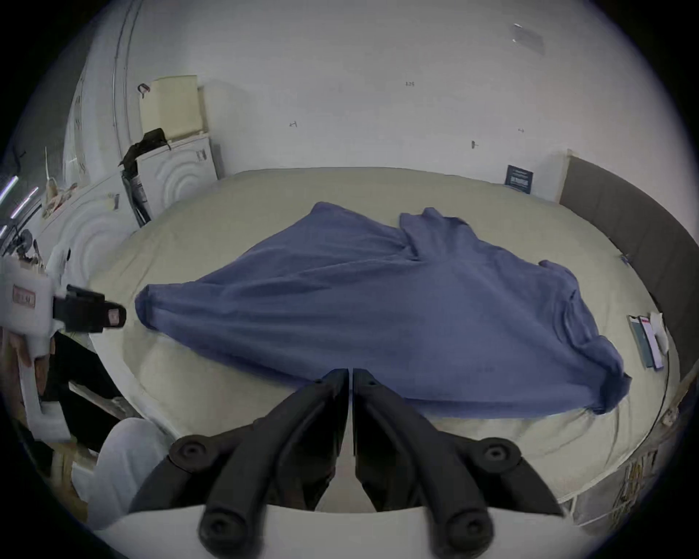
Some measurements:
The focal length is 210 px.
how far away is the spot at pixel 335,189 from the camera in this shot
Report lengths in millimeters. Tell me briefly. -> Estimated at 605 millimetres.
Distance of the spot at pixel 229,382 from the lens in millimeters? Answer in a sentence. -> The spot at pixel 229,382 sits about 174 millimetres away.
Checking: how far is the spot at pixel 323,310 from my camera right now in millimeters? Tell me briefly. -> 229 millimetres.
